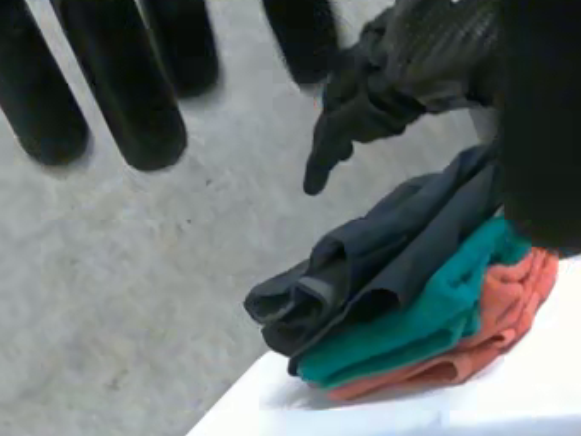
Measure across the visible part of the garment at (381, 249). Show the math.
True size ≈ 7.6 cm
Edges: (360, 218), (414, 298)
Apparent size = √((414 - 360)² + (298 - 218)²) = 97 px
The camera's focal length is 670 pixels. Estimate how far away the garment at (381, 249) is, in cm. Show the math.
Distance = focal length × true size / apparent size = 670 × 7.6 / 97 = 52.5 cm
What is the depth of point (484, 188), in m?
0.560
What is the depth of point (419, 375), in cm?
57.9
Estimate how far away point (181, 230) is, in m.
0.916
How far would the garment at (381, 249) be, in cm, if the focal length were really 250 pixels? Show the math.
Distance = focal length × true size / apparent size = 250 × 7.6 / 97 = 19.6 cm
